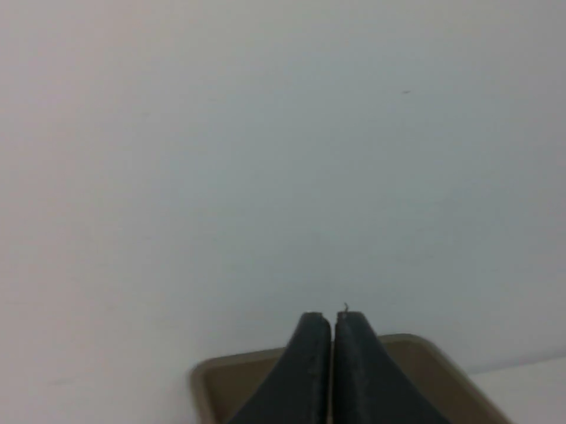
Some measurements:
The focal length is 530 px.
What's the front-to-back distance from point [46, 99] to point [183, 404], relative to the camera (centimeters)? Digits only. 16.6
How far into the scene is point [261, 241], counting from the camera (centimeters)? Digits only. 46.1
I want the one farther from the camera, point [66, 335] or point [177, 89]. point [66, 335]
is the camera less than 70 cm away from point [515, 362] yes
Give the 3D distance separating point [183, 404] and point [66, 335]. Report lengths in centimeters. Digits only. 13.7
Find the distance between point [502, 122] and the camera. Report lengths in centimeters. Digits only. 43.2
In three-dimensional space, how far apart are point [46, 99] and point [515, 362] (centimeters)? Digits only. 51.3
